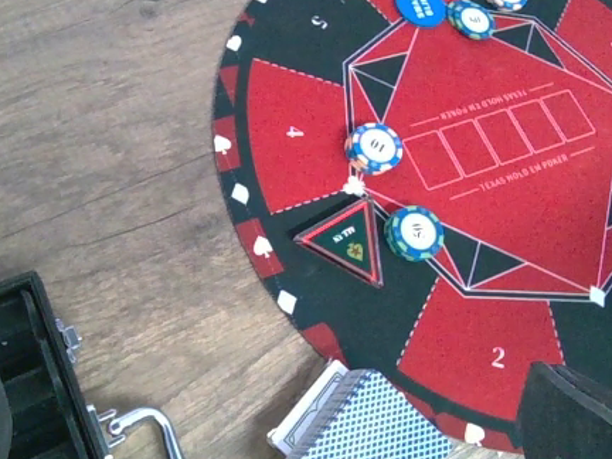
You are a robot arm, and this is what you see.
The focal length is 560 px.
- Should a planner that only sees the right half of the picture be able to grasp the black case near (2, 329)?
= no
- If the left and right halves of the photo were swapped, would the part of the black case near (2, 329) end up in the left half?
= no
